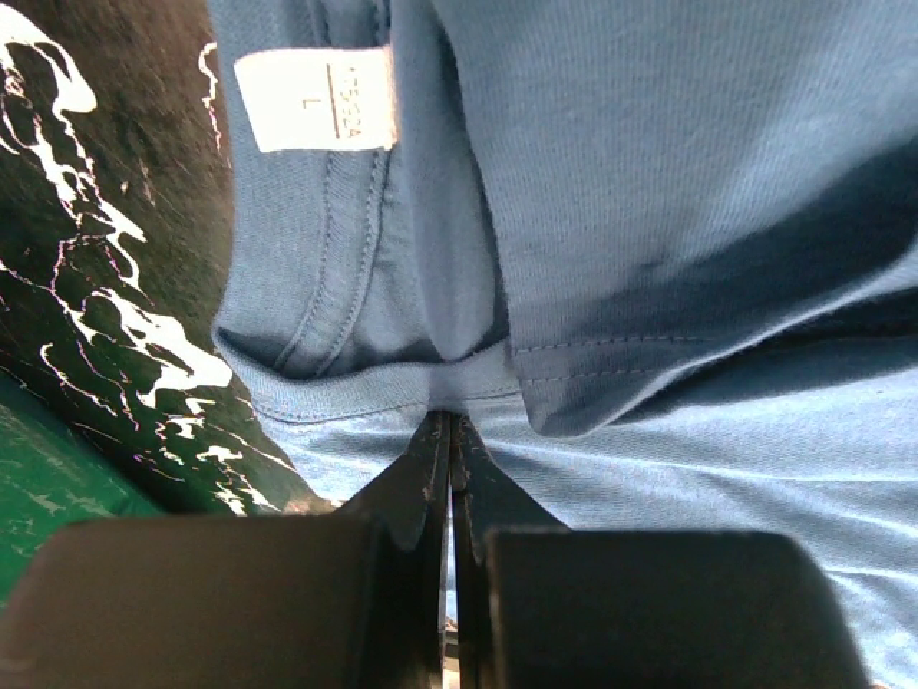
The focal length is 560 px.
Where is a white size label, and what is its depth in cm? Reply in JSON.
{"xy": [316, 98], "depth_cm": 7.9}
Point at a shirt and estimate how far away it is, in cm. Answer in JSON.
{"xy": [674, 172], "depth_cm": 8.0}
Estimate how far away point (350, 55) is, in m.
0.07
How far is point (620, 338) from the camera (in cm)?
10.6
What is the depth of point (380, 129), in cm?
8.2
